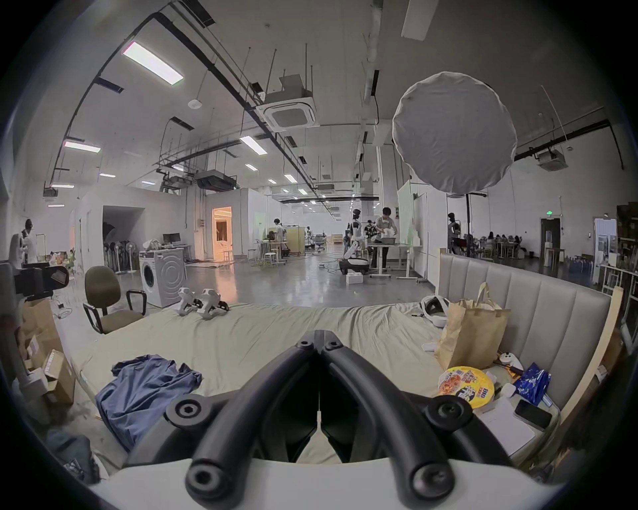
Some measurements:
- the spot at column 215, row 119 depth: 465.6 cm
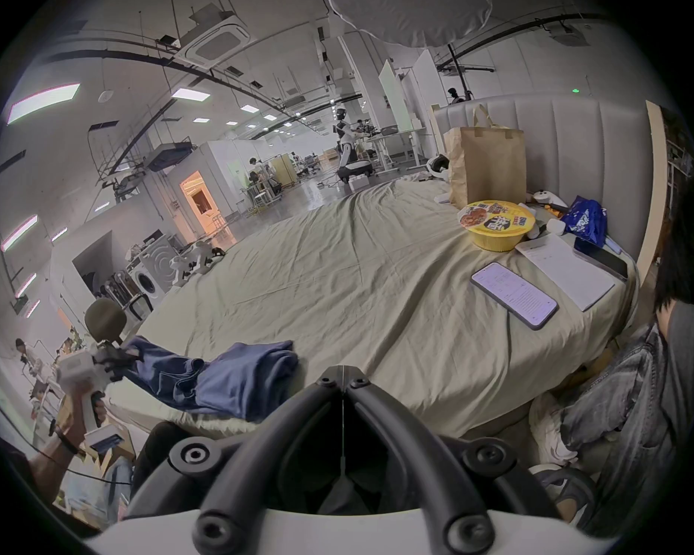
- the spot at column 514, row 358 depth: 21.4 cm
